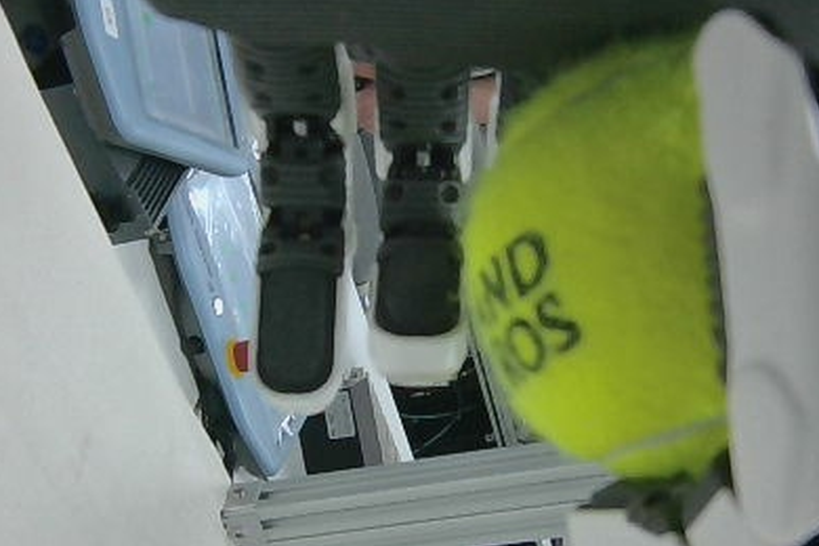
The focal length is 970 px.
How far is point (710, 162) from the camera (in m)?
0.082
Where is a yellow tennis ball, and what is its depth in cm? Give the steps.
Position in the image: (589, 288)
Endpoints: (570, 70), (605, 465)
Apparent size = √((605 - 570)² + (465 - 70)²) = 397 px
Actual size ≈ 4.3 cm
Distance from the camera = focal length · actual size / apparent size = 970 · 4.3 / 397 = 10.5 cm
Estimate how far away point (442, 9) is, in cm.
9.2
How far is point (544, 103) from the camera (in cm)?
10.0
